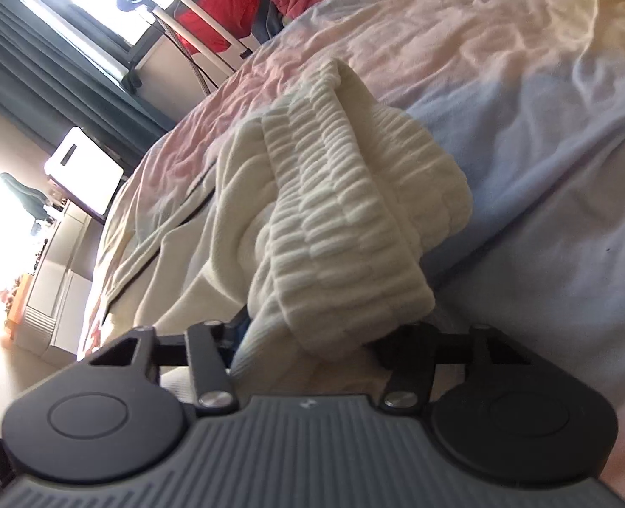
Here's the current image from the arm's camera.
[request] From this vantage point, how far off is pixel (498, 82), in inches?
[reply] Seen from the camera, pixel (498, 82) lies at a depth of 6.8 inches.
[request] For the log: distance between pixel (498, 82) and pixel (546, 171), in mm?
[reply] The distance separating pixel (498, 82) and pixel (546, 171) is roughly 91 millimeters.
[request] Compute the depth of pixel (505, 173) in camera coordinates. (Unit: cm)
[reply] The camera sees pixel (505, 173) at a depth of 14.7 centimeters.
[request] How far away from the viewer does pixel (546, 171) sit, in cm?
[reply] Measured from the camera, pixel (546, 171) is 12.8 centimeters away.
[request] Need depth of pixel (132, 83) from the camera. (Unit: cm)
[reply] Seen from the camera, pixel (132, 83) lies at a depth of 132.7 centimeters.
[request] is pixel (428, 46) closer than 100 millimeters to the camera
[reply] No
